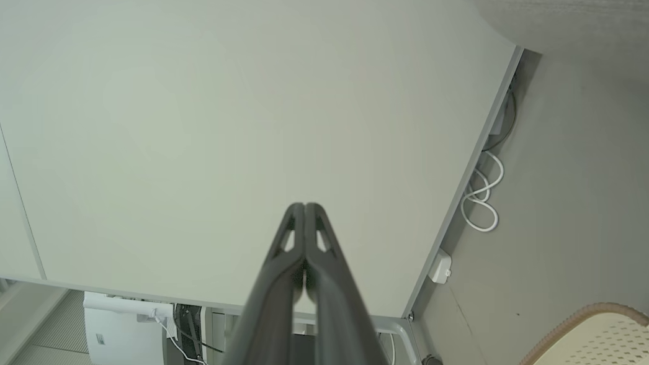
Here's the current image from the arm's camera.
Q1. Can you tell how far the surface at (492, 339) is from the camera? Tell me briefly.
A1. Approximately 70.5 centimetres.

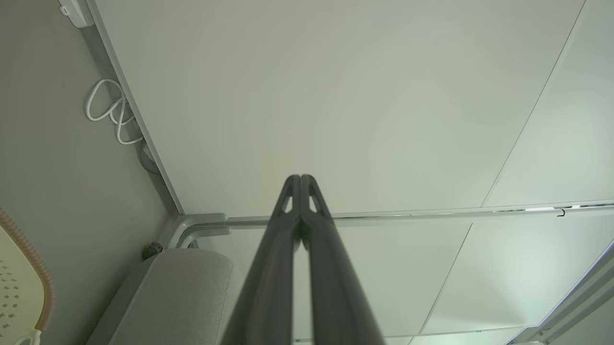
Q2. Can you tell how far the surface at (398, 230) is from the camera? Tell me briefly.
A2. Approximately 95.4 centimetres.

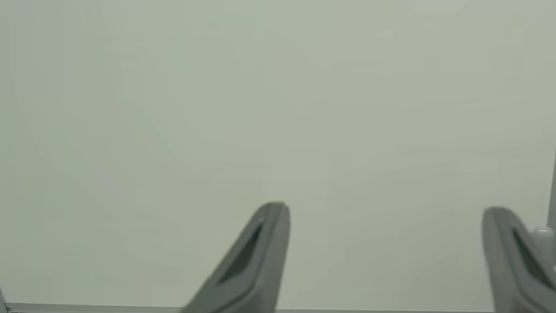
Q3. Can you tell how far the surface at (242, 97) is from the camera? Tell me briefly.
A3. Approximately 74.7 centimetres.

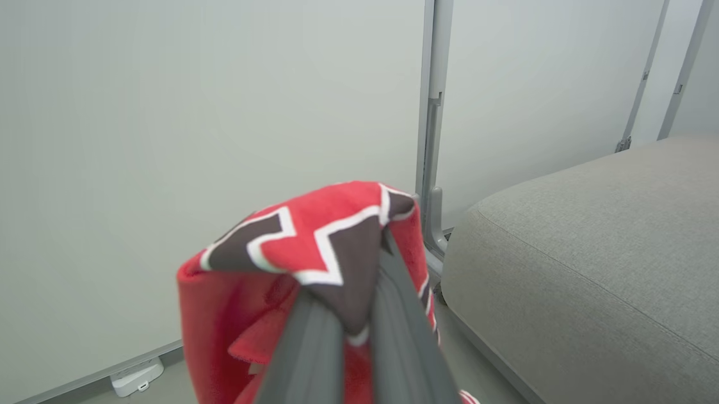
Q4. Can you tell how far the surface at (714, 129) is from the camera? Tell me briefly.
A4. Approximately 98.8 centimetres.

